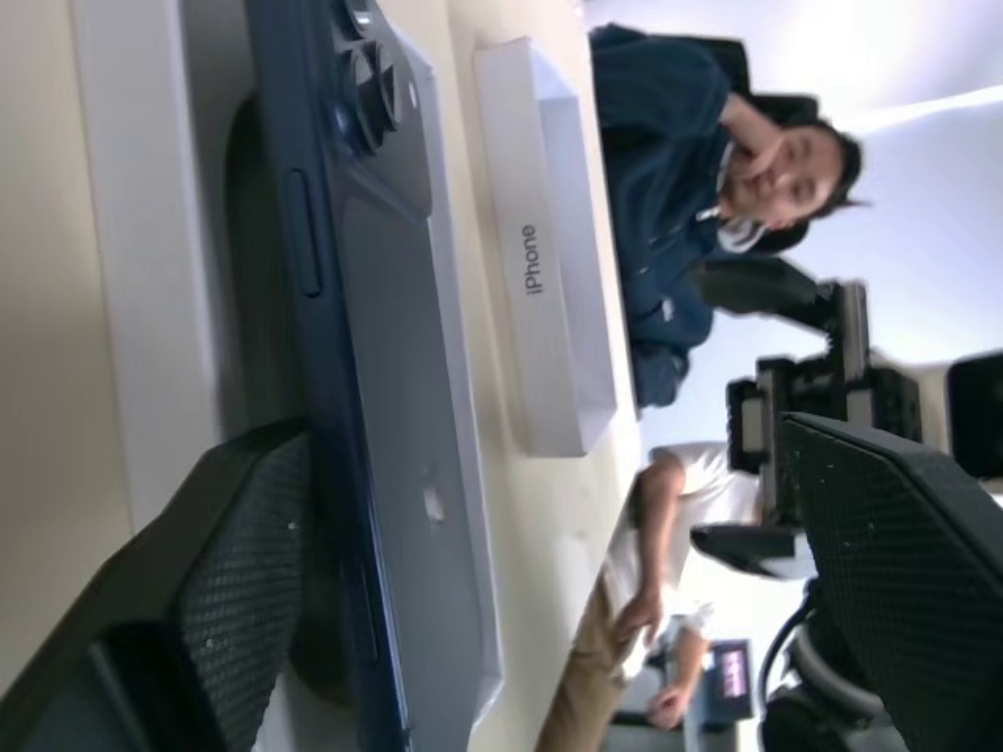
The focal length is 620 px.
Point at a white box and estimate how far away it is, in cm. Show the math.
Position in the image: (530, 116)
Edge pixels: (520, 39), (578, 455)
Apparent size = sqrt((578 - 520)^2 + (455 - 39)^2) = 420 px
Actual size: about 20.8 cm
Depth = focal length * actual size / apparent size = 620 * 20.8 / 420 = 30.7 cm
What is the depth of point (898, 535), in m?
0.07
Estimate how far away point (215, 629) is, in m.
0.06
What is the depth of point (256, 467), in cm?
7.2
